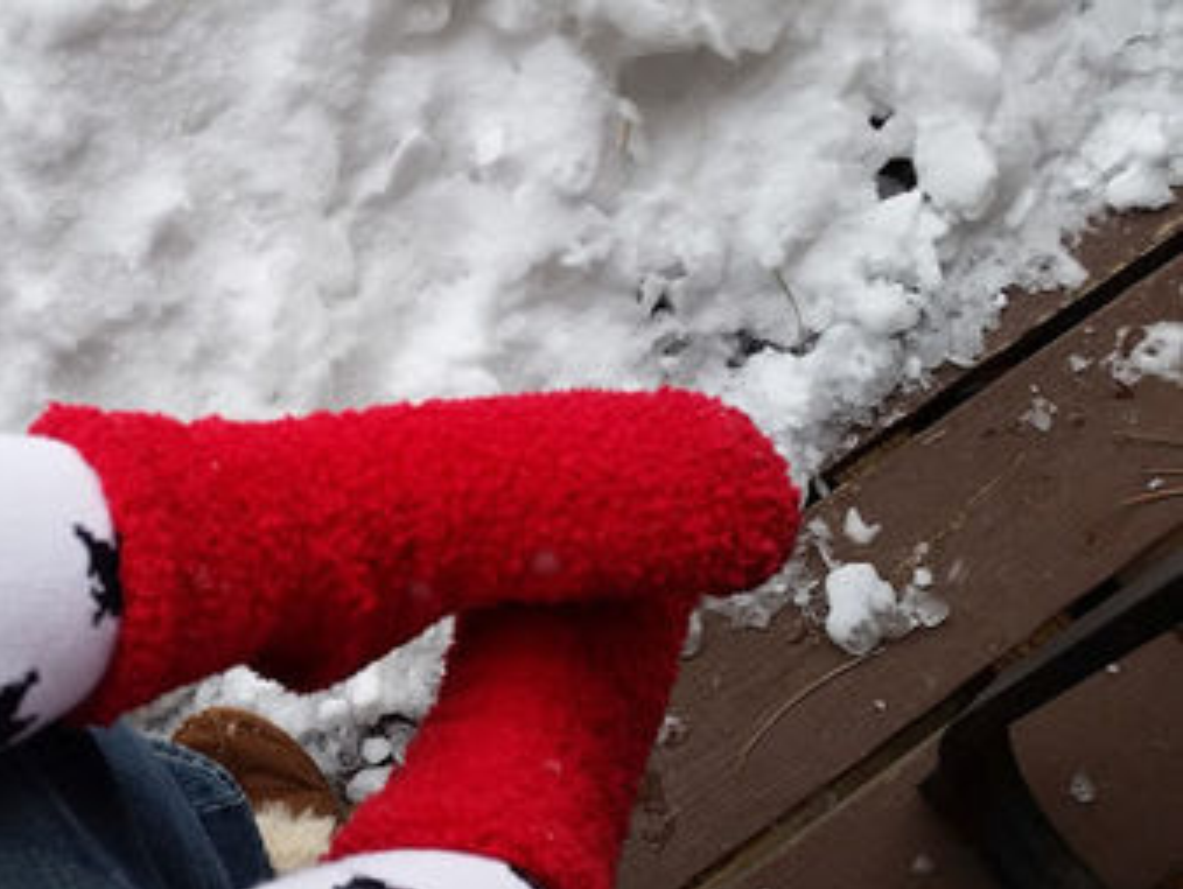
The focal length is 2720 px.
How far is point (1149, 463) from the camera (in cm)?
88.6
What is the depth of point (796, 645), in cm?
87.8
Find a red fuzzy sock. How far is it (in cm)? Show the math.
Position in the image: (411, 519)
Edge pixels: (124, 554), (789, 484)
Span in pixels = sqrt((789 - 124)^2 + (554 - 484)^2) = 669 px
True span ≈ 18.0 cm
Distance = focal length * true span / span in pixels = 2720 * 18.0 / 669 = 73.2 cm
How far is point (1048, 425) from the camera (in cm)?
89.2
